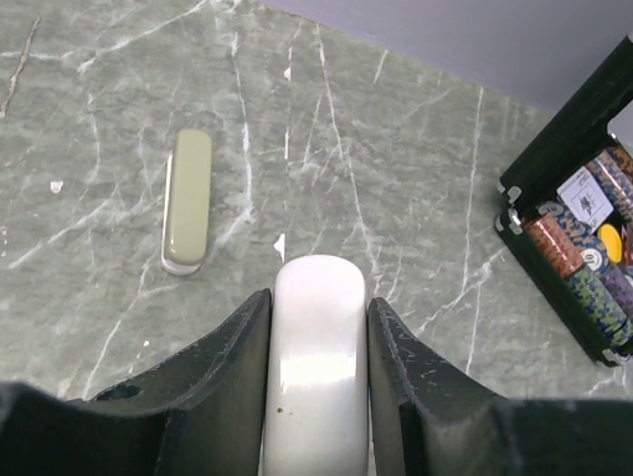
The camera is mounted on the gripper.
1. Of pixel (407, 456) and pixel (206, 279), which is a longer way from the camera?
pixel (206, 279)
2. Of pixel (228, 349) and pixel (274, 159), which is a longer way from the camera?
pixel (274, 159)
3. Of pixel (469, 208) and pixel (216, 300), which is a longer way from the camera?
pixel (469, 208)
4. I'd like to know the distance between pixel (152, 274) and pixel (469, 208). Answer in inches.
13.7
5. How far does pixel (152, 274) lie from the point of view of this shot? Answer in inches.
14.6
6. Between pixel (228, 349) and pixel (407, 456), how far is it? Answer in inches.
1.8
